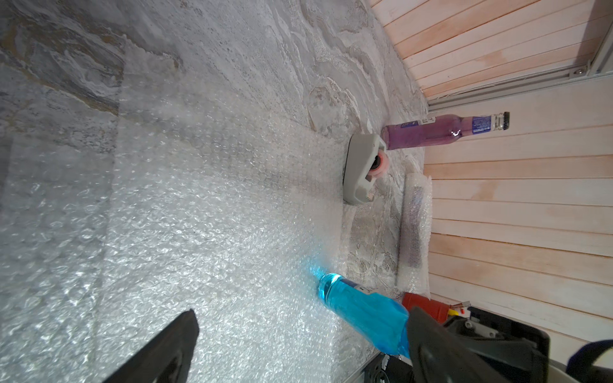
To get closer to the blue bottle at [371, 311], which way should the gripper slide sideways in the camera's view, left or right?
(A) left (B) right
B
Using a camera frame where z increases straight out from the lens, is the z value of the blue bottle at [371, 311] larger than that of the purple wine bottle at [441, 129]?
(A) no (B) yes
A
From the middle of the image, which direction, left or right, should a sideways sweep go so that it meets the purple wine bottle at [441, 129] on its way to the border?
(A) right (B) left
A
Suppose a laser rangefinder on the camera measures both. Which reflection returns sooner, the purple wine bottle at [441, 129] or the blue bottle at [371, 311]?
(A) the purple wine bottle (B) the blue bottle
B
